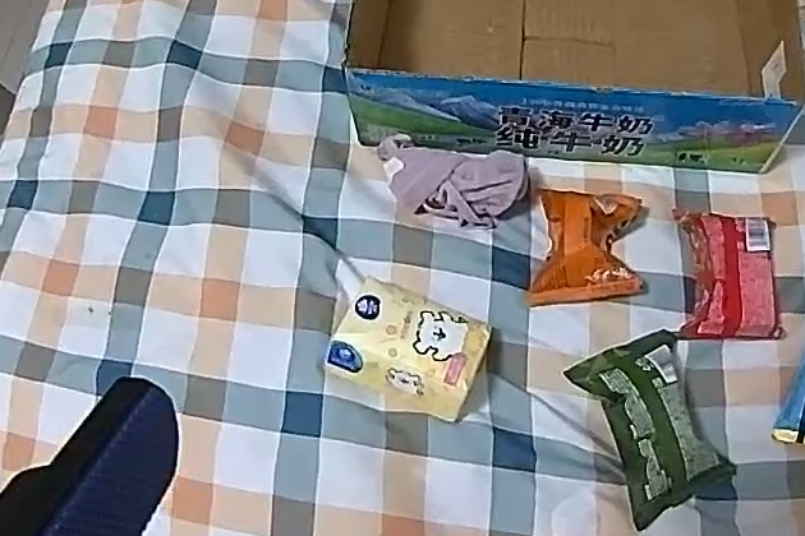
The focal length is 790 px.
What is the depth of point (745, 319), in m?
0.545
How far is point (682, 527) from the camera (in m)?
0.488
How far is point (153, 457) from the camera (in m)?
0.104
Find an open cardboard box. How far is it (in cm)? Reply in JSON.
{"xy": [578, 105], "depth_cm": 55.7}
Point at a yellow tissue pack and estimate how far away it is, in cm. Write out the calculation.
Location: (412, 350)
Edge pixels: (335, 326), (476, 382)
Apparent size = sqrt((476 - 335)^2 + (382 - 326)^2) = 152 px
True size ≈ 9.9 cm
Depth = focal length * true size / apparent size = 790 * 9.9 / 152 = 51.5 cm
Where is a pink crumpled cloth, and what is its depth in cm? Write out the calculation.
Location: (459, 184)
Edge pixels: (384, 177), (526, 193)
Apparent size = sqrt((526 - 384)^2 + (193 - 177)^2) = 143 px
True size ≈ 10.8 cm
Depth = focal length * true size / apparent size = 790 * 10.8 / 143 = 59.7 cm
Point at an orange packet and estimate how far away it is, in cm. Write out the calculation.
Location: (587, 248)
Edge pixels: (585, 301), (587, 192)
Apparent size = sqrt((587 - 585)^2 + (301 - 192)^2) = 109 px
True size ≈ 7.9 cm
Depth = focal length * true size / apparent size = 790 * 7.9 / 109 = 57.3 cm
